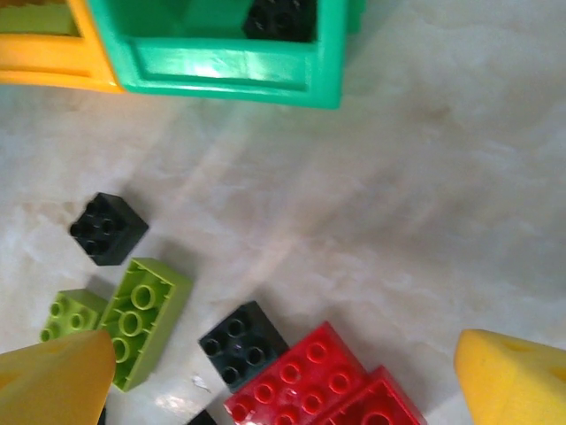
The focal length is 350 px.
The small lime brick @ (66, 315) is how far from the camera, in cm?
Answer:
19.9
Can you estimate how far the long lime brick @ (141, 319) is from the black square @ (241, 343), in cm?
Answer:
5.8
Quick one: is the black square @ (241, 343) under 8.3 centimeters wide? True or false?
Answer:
true
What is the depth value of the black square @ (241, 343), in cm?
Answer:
17.0
